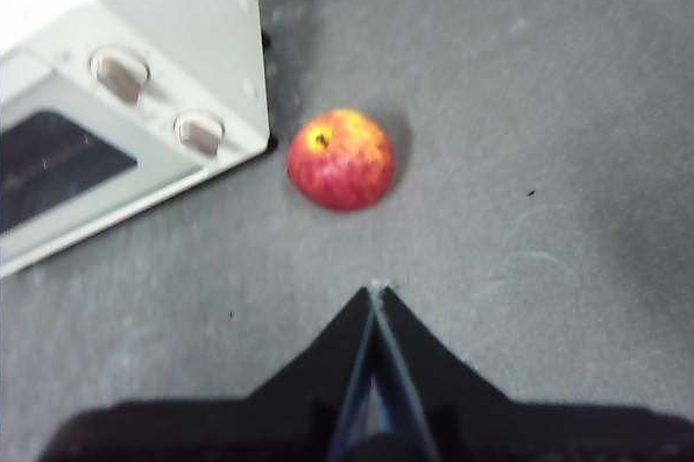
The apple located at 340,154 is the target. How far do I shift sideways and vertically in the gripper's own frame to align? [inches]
Left 1.0 inches, then down 1.2 inches
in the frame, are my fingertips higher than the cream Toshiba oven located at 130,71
No
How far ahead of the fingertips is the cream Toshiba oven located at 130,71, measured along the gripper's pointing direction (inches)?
Roughly 9.5 inches
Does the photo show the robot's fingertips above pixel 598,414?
Yes
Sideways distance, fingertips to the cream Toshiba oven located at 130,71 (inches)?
Left 6.4 inches
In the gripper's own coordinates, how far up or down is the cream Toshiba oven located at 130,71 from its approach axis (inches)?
Up 1.0 inches
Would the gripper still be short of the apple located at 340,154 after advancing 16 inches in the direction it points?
No
